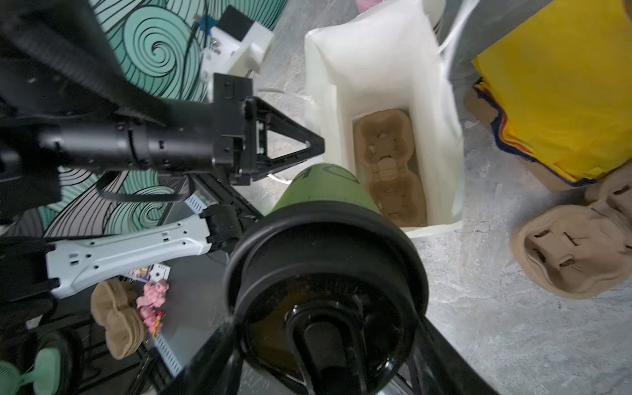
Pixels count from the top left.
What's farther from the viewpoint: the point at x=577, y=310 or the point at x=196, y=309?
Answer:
The point at x=196, y=309.
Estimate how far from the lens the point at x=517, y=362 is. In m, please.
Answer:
0.360 m.
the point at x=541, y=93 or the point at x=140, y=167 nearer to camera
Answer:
The point at x=140, y=167.
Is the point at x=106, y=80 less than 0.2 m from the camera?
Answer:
Yes.
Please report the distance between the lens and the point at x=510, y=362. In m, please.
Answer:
0.364 m.
